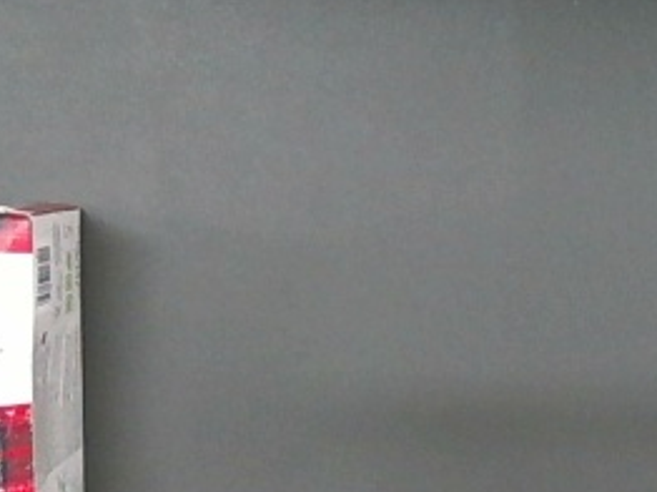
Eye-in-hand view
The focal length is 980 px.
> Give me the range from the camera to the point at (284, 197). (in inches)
I'd estimate 20.9 in.
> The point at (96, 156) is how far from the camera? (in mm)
Approximately 527 mm.
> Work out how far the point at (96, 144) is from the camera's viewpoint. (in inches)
Around 20.7 in.
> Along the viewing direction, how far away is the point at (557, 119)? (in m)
Depth: 0.534 m.
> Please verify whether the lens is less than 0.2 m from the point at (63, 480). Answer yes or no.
no
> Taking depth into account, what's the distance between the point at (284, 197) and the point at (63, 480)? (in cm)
approx 19.0 cm
